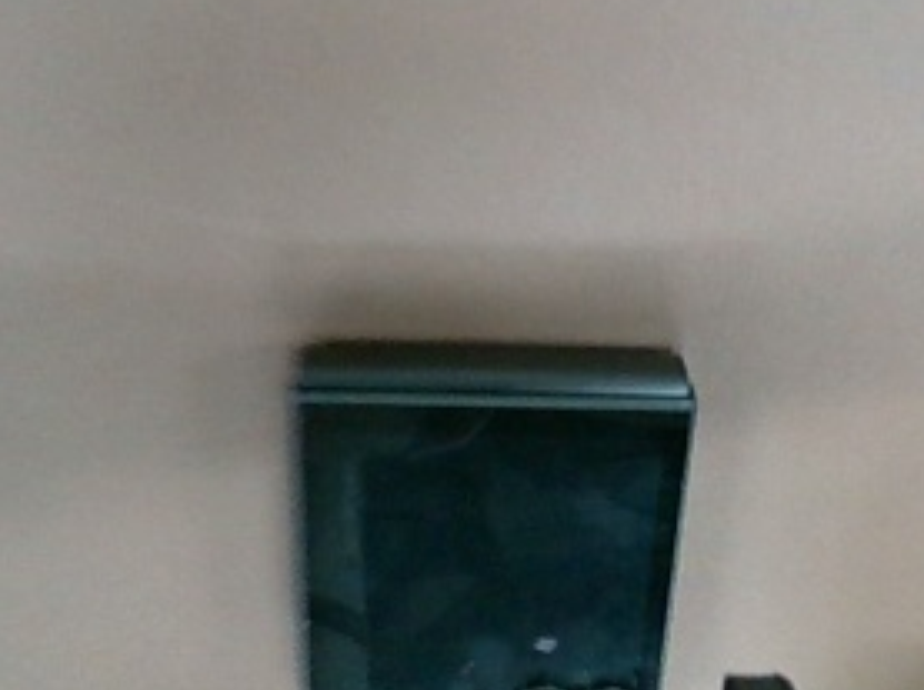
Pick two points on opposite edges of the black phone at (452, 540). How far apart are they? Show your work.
True size: about 6.9 cm
Endpoints: (304, 536), (674, 546)
Size in the image = sqrt((674 - 304)^2 + (546 - 536)^2) = 370 px
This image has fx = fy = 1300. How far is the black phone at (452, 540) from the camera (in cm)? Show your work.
Depth = focal length * true size / size in the image = 1300 * 6.9 / 370 = 24.2 cm
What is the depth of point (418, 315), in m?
0.241
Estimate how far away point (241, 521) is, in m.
0.259
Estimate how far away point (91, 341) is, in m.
0.244
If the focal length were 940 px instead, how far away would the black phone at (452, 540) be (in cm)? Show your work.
Depth = focal length * true size / size in the image = 940 * 6.9 / 370 = 17.5 cm
